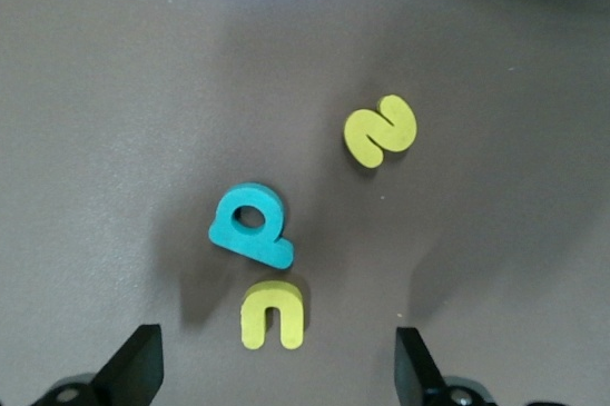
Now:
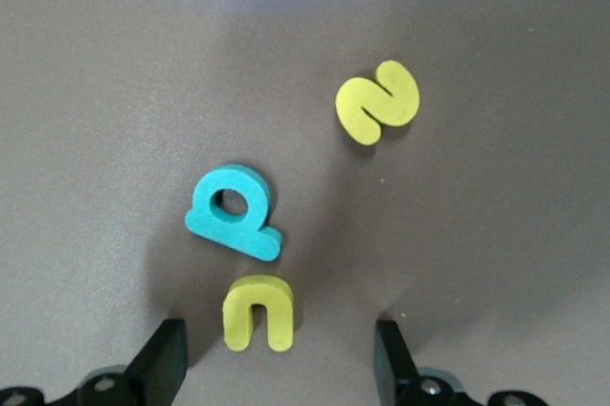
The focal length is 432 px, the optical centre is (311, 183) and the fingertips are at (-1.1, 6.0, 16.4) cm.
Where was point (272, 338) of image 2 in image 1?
[284, 337]
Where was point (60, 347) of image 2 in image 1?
[78, 345]
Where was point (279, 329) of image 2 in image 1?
[290, 329]
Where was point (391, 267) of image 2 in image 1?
[392, 273]
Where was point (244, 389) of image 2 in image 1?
[257, 384]
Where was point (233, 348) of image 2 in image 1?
[249, 347]
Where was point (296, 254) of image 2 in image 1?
[306, 261]
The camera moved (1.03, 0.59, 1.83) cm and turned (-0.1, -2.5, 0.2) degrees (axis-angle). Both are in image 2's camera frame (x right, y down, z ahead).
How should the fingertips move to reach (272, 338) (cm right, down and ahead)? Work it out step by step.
Same point in image 1: (284, 337)
Lens distortion: small
With the camera's turn undone = (284, 337) rotated by (0.1, 2.5, -0.2) degrees = (303, 336)
Parallax in x = 303 − 272 = 31 px
Pixels from centre = 303 − 311 = -8 px
Depth = (focal length × move right − pixels from centre × move ahead) / parallax = (432 × 1.03 − (-8) × 1.83) / 31 = (444.96 − (-14.64)) / 31 = 459.6 / 31 = 14.8 cm
Right of the camera = (x − centre x) × depth / focal length = (272 − 311) × 14.8 / 432 = -1.3 cm
Down from the camera = (y − centre y) × depth / focal length = (338 − 183) × 14.8 / 432 = 5.3 cm
From the fingertips = (right, down, depth) − fingertips = (-1.3, 5.3, 14.8) − (-1.1, 6.0, 16.4) = (-0.2, -0.7, -1.6) cm
Would closing now pinch that exact spot? yes
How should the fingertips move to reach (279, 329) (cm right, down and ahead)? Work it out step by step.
Same point in image 1: (290, 329)
Lens distortion: small
With the camera's turn undone = (290, 329) rotated by (0.1, 2.5, -0.2) degrees = (309, 328)
Parallax in x = 309 − 279 = 30 px
Pixels from centre = 309 − 311 = -2 px
Depth = (focal length × move right − pixels from centre × move ahead) / parallax = (432 × 1.03 − (-2) × 1.83) / 30 = (444.96 − (-3.66)) / 30 = 448.62 / 30 = 15.0 cm
Right of the camera = (x − centre x) × depth / focal length = (279 − 311) × 15.0 / 432 = -1.1 cm
Down from the camera = (y − centre y) × depth / focal length = (329 − 183) × 15.0 / 432 = 5.1 cm
From the fingertips = (right, down, depth) − fingertips = (-1.1, 5.1, 15.0) − (-1.1, 6.0, 16.4) = (0.0, -0.9, -1.4) cm
Would closing now pinch that exact spot? maybe
